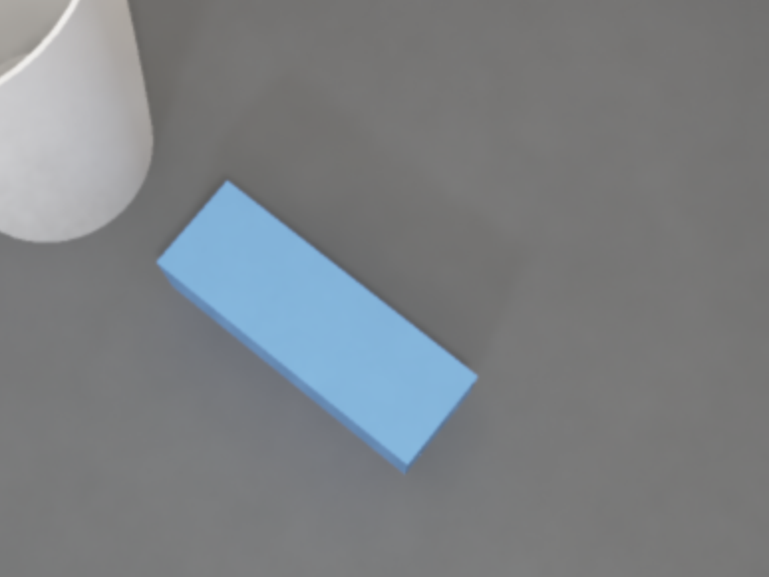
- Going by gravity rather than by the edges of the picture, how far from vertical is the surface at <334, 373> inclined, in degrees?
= 90
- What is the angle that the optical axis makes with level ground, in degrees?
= 76
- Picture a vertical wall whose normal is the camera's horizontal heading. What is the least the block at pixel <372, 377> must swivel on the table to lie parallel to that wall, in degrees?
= 39
